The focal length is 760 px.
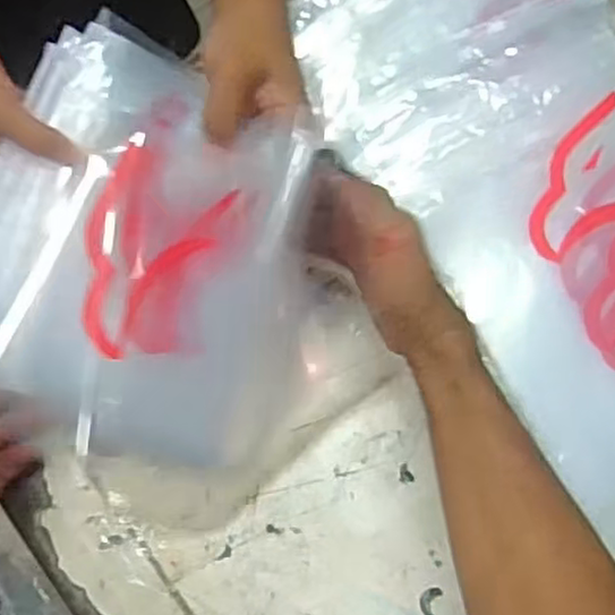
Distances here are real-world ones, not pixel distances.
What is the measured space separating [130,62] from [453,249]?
0.840 ft

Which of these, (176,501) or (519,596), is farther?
(176,501)

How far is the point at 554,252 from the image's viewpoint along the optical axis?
1.826 feet

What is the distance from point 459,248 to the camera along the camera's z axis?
22.09 inches

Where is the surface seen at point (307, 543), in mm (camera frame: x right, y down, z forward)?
(0, 166, 522)

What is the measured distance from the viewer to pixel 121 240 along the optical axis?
0.490 metres

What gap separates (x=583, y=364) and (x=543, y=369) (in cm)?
3.0

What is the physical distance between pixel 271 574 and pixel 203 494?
0.073 metres

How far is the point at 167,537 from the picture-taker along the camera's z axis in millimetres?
523

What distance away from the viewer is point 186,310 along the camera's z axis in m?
0.453

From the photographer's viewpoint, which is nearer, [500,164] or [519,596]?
[519,596]

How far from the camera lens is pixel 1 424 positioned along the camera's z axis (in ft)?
1.701

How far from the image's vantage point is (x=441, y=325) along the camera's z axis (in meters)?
0.418

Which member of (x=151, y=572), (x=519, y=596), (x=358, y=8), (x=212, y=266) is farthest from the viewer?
(x=358, y=8)

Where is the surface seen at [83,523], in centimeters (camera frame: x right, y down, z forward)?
(-15.4, 15.0, 52.5)

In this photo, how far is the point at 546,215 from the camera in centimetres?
56.3

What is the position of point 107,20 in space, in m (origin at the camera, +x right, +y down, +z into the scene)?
(-0.132, -0.189, 0.538)

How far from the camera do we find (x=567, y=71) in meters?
0.559

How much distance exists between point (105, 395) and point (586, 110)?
1.287 feet

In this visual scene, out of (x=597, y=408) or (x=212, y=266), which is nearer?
(x=212, y=266)

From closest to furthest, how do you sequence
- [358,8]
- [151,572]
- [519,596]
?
[519,596] → [151,572] → [358,8]

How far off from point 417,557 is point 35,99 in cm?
39.9

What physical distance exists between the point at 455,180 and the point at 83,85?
10.37 inches
